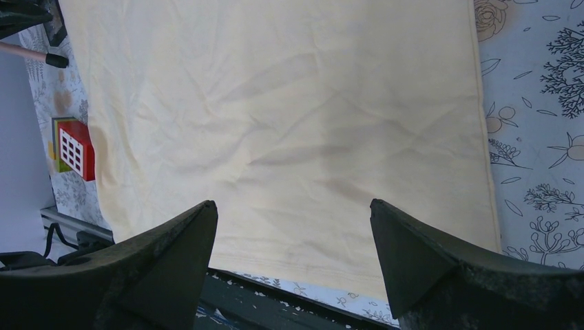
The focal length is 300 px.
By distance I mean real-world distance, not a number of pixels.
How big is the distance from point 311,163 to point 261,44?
0.119 m

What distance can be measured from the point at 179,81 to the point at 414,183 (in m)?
0.276

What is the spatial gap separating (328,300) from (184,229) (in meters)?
0.226

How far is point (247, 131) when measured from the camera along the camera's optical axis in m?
0.302

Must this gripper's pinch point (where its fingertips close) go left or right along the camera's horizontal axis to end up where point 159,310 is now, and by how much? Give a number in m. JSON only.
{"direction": "left", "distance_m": 0.039}

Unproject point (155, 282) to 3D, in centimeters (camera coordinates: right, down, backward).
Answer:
(-4.0, 3.2, -8.4)

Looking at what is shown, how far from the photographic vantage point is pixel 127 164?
43.4 cm

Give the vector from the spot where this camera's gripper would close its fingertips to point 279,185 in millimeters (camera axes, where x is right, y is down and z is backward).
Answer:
(-14, -1, -144)

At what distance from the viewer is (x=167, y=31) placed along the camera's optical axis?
33.7cm

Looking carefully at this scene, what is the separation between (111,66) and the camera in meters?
0.411

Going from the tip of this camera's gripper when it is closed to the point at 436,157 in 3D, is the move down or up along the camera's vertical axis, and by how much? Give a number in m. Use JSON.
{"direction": "up", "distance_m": 0.026}

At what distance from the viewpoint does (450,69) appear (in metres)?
0.198

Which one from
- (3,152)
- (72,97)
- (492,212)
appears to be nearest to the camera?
(492,212)

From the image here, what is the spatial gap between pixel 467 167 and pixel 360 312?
0.163 meters

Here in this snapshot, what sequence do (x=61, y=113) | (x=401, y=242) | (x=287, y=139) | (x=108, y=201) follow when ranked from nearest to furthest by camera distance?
(x=401, y=242)
(x=287, y=139)
(x=108, y=201)
(x=61, y=113)

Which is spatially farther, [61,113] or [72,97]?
[61,113]

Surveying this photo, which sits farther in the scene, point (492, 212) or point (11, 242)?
point (11, 242)

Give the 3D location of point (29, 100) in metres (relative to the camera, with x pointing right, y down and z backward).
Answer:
(-0.596, -0.154, -0.661)

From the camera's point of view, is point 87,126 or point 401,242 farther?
point 87,126

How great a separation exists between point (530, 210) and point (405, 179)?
0.259 feet

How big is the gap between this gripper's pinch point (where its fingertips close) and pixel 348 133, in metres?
0.116

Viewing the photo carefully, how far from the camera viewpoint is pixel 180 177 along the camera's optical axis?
0.377 metres

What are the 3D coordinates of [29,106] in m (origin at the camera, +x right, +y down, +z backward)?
(-0.598, -0.139, -0.664)

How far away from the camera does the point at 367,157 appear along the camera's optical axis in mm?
240

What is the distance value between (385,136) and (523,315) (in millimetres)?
185

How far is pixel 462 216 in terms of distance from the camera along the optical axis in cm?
21.1

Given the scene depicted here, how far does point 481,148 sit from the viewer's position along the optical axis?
197 millimetres
